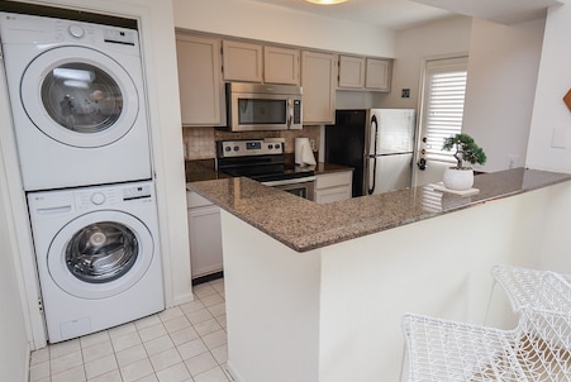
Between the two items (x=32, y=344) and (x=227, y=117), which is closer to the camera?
(x=32, y=344)

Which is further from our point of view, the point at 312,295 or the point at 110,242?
the point at 110,242

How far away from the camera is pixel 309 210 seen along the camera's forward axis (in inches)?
49.0

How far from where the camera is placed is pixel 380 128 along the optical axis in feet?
11.9

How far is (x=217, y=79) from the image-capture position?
10.1 feet

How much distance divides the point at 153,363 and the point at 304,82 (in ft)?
9.08

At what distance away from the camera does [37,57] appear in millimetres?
2042

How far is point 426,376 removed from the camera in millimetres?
1055

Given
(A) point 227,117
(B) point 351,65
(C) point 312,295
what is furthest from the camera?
(B) point 351,65

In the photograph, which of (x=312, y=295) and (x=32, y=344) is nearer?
(x=312, y=295)

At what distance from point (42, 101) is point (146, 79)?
23.2 inches

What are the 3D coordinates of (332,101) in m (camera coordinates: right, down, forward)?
(0.54, -1.00, 3.81)

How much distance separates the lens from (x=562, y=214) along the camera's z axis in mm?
1980

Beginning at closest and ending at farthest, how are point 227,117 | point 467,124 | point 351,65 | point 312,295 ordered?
point 312,295, point 467,124, point 227,117, point 351,65

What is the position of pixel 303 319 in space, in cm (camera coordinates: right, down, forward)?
(7, 47, 127)

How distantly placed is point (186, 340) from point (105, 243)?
0.88 m

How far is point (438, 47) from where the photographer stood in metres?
3.57

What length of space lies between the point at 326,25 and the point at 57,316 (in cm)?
338

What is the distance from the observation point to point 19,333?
2.04 m

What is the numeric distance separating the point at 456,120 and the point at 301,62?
1764 millimetres

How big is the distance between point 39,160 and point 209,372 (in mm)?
1588

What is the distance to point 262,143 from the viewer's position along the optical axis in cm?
360

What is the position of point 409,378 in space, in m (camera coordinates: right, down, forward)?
(0.37, 0.56, 1.01)
